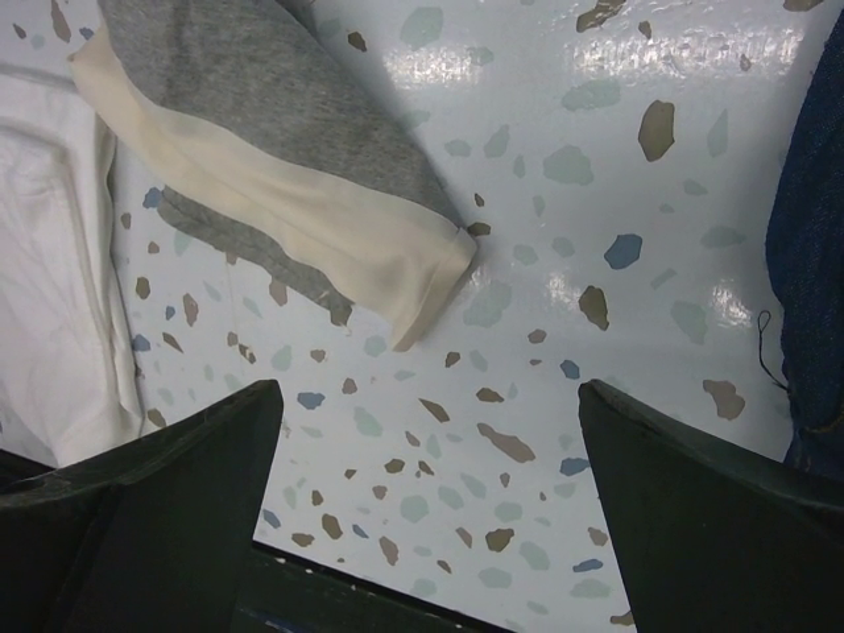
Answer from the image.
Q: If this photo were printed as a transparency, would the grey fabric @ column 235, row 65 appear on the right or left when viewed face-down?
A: Right
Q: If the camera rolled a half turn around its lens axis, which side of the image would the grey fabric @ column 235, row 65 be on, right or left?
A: Right
